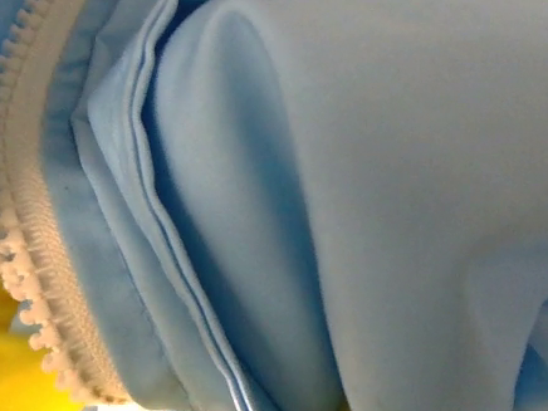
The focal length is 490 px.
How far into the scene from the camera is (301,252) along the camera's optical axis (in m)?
0.069

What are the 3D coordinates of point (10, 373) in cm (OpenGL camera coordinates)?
(-4.2, -2.7, -7.9)

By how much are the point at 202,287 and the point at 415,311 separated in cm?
3.1

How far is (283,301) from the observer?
6.9cm

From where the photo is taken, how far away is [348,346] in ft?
0.220

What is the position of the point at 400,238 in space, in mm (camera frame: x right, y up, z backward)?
(18, -5, -68)

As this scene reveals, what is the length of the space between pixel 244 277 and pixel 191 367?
0.016m

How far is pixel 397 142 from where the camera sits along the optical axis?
6.9cm

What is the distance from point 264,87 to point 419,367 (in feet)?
0.146

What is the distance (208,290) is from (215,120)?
0.024 m

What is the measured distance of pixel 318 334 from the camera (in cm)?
7.0

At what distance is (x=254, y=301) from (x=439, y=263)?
0.088 feet

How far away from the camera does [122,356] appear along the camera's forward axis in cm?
7.5

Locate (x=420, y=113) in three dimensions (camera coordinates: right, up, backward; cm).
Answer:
(2.1, 1.3, -7.1)

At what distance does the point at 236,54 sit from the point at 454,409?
0.058 m

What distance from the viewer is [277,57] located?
0.221 feet

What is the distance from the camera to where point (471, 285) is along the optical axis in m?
0.070

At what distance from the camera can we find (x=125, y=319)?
2.98 inches
